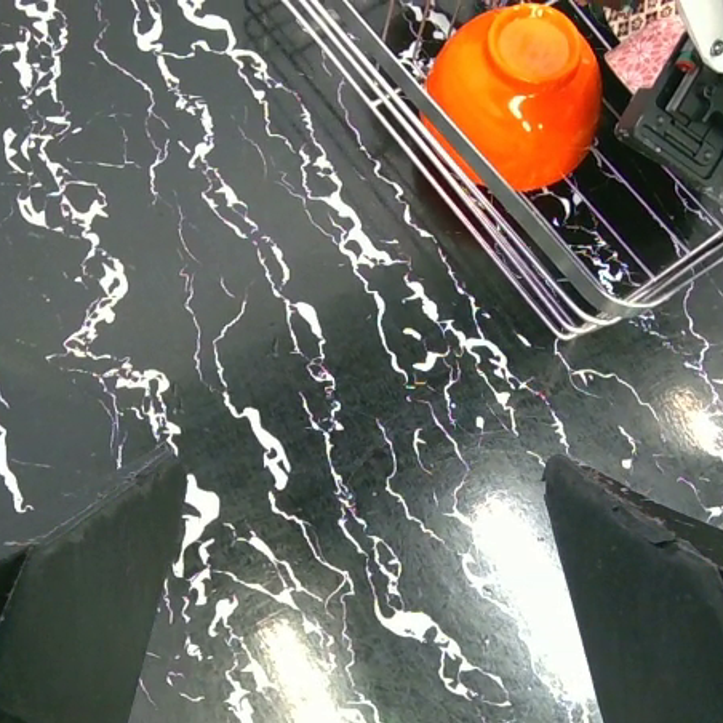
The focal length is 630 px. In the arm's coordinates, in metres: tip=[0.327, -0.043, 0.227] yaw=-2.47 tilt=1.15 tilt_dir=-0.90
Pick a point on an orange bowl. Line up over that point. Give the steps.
Orange bowl: pixel (517, 75)
Going straight down, the gripper lands at: (366, 528)
Gap right in the image ≈ 0.079 m
Gap up in the image ≈ 0.234 m
Image right, in the arm's axes = (cos(yaw), sin(yaw)) = (cos(-2.47), sin(-2.47)) = (-0.783, -0.622)
Image up, in the arm's axes = (-sin(yaw), cos(yaw)) = (0.622, -0.783)
Move = gap right * image right + gap up * image up = 0.079 * (-0.783, -0.622) + 0.234 * (0.622, -0.783) = (0.084, -0.232) m
New position = tip + move = (0.327, -0.043) + (0.084, -0.232) = (0.411, -0.275) m
Length of the move = sqrt(0.084^2 + (-0.232)^2) = 0.247 m
Lined up already (within 0.02 m)? 0.247 >= 0.02, so no
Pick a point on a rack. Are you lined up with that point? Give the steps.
Rack: pixel (602, 247)
Going straight down, the gripper lands at: (366, 528)
Gap right in the image ≈ 0.151 m
Gap up in the image ≈ 0.180 m
Image right, in the arm's axes = (cos(yaw), sin(yaw)) = (cos(-2.47), sin(-2.47)) = (-0.783, -0.622)
Image up, in the arm's axes = (-sin(yaw), cos(yaw)) = (0.622, -0.783)
Move = gap right * image right + gap up * image up = 0.151 * (-0.783, -0.622) + 0.180 * (0.622, -0.783) = (-0.006, -0.235) m
New position = tip + move = (0.327, -0.043) + (-0.006, -0.235) = (0.321, -0.278) m
Length of the move = sqrt((-0.006)^2 + (-0.235)^2) = 0.235 m
Lined up (within 0.02 m)? 0.235 >= 0.02, so no
